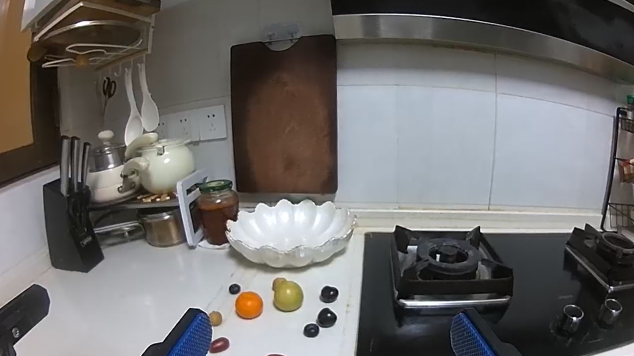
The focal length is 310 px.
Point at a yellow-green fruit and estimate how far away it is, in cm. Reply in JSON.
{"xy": [289, 296], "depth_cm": 46.2}
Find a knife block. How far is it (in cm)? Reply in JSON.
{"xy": [74, 250], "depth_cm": 54.4}
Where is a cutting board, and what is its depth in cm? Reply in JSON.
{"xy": [284, 95], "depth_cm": 68.6}
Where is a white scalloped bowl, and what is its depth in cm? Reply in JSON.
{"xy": [286, 234], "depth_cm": 74.3}
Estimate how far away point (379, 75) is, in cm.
66.7
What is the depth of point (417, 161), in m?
0.732
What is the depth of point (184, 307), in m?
0.477
